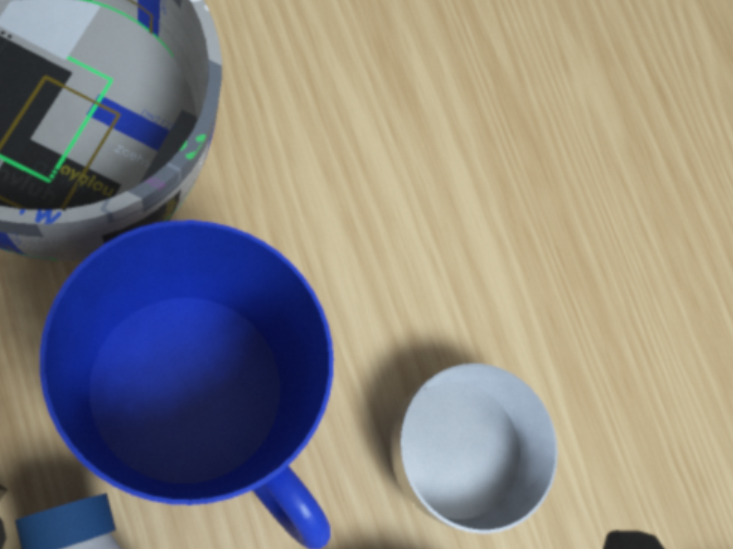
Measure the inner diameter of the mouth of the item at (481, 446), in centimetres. about 6.2 centimeters
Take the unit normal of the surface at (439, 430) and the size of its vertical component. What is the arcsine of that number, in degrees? about 90°
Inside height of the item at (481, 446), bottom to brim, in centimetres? about 2.3 centimeters
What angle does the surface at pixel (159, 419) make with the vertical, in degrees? about 90°
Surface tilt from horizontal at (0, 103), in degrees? about 0°
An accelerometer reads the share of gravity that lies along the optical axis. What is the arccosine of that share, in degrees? about 23°
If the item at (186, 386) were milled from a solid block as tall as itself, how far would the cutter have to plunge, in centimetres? about 6.8 centimeters
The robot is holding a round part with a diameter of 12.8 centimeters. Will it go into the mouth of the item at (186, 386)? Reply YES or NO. NO
